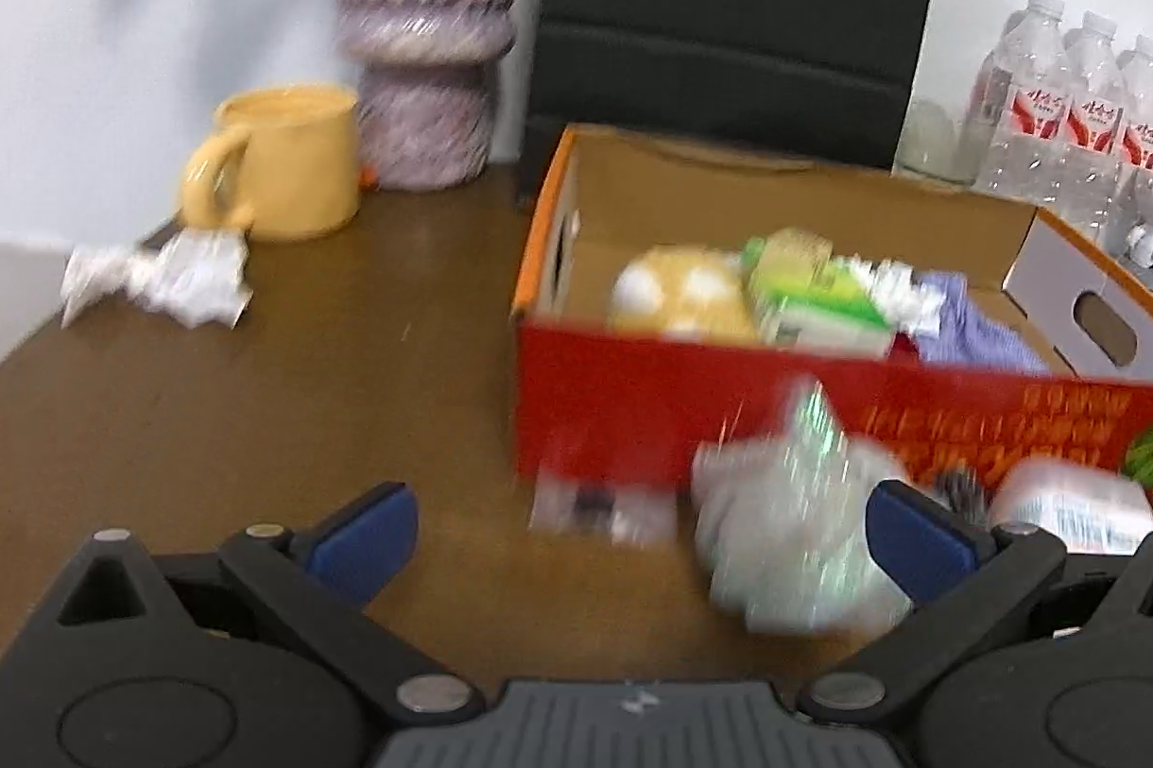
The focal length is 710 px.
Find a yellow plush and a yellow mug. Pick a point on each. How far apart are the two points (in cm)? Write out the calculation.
Yellow plush: pixel (670, 292), depth ≈ 28.0 cm
Yellow mug: pixel (276, 173), depth ≈ 37.4 cm
Gap across the image ≈ 24.1 cm
Depth gap = 37.4 − 28.0 = 9.4 cm
Total distance = √(gap across the image² + depth gap²) = √(24.1² + 9.4²) = 25.9 cm
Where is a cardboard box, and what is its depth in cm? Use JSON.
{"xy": [1137, 395], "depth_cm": 23.7}
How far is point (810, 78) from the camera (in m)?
0.445
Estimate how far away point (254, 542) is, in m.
0.085
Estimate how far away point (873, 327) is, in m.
0.253
